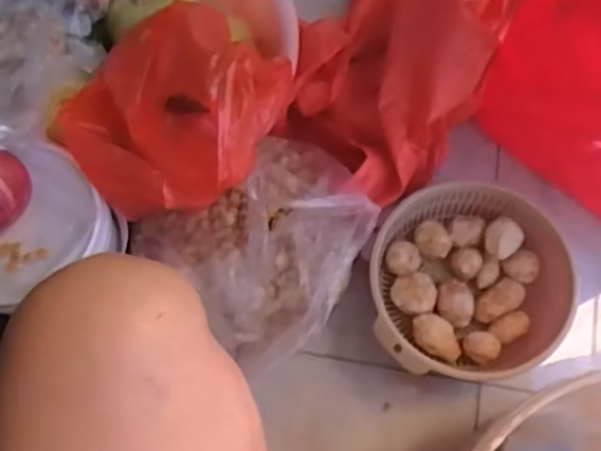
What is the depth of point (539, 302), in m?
0.66
